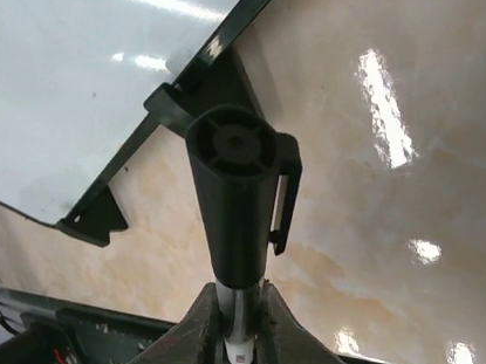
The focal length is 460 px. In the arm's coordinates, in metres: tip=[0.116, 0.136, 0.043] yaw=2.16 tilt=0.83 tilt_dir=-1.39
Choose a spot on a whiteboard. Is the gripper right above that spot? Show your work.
Whiteboard: pixel (27, 49)
Where the gripper would land: (314, 243)
Offset right in the image ≈ -0.083 m
Offset up in the image ≈ 0.064 m
Image right, in the arm's axes = (cos(yaw), sin(yaw)) = (cos(2.16), sin(2.16)) = (-0.556, 0.831)
Image up, in the arm's axes = (-sin(yaw), cos(yaw)) = (-0.831, -0.556)
Move = offset right × image right + offset up × image up = -0.083 × (-0.556, 0.831) + 0.064 × (-0.831, -0.556) = (-0.007, -0.105) m
Goal = tip + move = (0.116, 0.136) + (-0.007, -0.105) = (0.109, 0.031) m
Distance to move = √((-0.007)² + (-0.105)²) = 0.105 m
Lined up (within 0.02 m)? 0.105 ≥ 0.02, so no
